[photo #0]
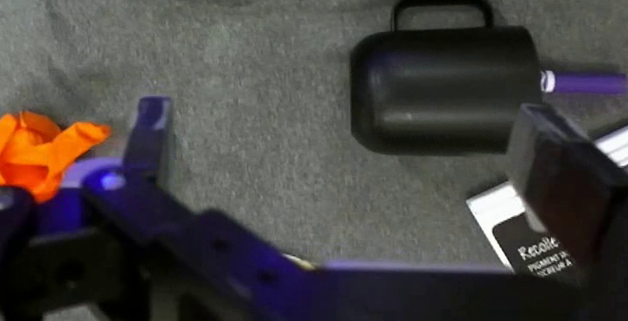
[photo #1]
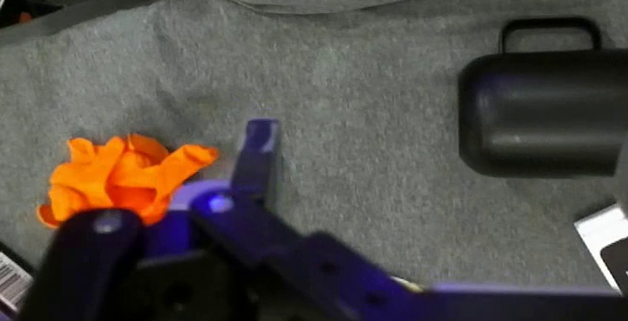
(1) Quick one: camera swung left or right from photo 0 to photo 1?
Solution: Left.
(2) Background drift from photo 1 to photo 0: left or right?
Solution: Left.
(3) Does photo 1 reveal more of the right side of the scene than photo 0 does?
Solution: No.
